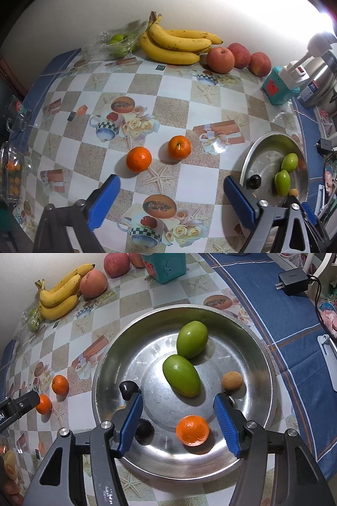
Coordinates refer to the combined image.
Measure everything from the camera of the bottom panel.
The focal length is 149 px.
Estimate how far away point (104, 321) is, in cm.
26.6
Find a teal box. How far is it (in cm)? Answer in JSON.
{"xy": [165, 260], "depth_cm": 23.6}
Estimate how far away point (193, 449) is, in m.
0.159
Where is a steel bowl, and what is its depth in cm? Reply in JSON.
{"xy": [263, 360], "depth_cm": 16.3}
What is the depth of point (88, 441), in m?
0.063
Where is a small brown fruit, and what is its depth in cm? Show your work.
Position in the image: (232, 380)
Edge pixels: (231, 371), (233, 391)
Span in the image = sqrt((233 - 231)^2 + (391 - 371)^2) = 20 px
Actual span ≈ 2.4 cm
Distance = focal length * actual span / span in the image = 149 * 2.4 / 20 = 17.9 cm
